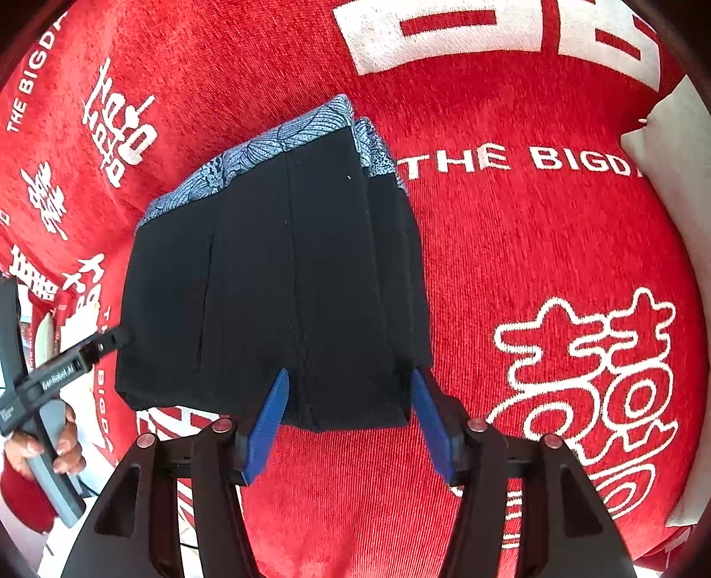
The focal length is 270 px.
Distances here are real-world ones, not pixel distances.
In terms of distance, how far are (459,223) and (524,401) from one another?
118 millimetres

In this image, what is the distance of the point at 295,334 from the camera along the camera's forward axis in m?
0.14

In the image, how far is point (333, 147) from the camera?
0.15 metres

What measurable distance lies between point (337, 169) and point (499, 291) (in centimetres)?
11.8

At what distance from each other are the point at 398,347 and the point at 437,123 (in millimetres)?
186

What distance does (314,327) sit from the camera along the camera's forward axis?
13.4cm

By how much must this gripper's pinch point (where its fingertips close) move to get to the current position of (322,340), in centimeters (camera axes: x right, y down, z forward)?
(-1.4, -1.7, 0.3)

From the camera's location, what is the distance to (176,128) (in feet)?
0.60

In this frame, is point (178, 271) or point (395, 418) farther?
point (178, 271)

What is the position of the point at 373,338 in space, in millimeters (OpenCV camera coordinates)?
(11, 18, 127)

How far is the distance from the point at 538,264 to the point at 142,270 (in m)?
0.30

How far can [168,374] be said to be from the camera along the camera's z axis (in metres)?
0.16

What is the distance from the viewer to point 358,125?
15.0cm

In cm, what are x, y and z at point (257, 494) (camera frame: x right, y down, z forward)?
(-7.4, 15.7, 17.0)

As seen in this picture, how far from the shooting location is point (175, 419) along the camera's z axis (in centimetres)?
22.8

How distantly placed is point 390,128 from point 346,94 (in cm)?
4.8

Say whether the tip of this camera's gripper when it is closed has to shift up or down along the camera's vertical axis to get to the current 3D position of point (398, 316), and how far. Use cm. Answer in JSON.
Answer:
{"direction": "up", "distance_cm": 2.8}

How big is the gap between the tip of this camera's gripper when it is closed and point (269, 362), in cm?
4.4

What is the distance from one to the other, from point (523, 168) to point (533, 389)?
0.15 m

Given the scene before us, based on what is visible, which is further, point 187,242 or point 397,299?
point 187,242

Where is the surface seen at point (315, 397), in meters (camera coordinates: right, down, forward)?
(-0.017, 0.048, 0.127)

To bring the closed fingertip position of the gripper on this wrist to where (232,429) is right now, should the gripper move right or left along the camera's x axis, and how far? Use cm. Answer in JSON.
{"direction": "left", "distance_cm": 3.9}

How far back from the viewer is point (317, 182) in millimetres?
146

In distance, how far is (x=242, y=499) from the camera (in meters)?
0.17
